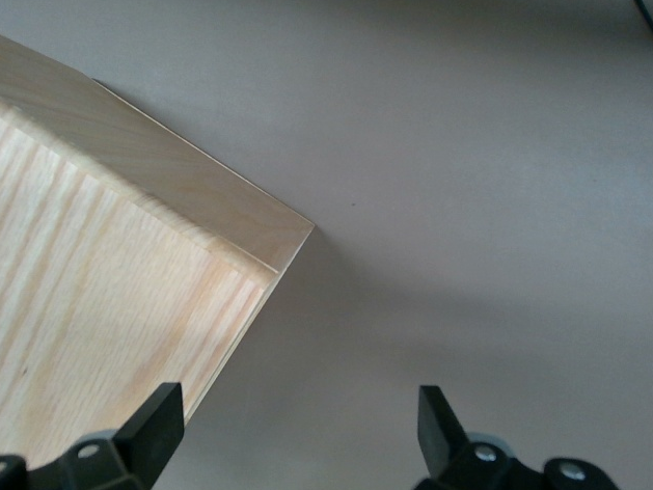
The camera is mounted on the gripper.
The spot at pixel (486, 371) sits 20.1 in from the camera.
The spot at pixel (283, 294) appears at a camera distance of 20.1 in.
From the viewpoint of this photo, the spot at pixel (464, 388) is 20.4 in away.
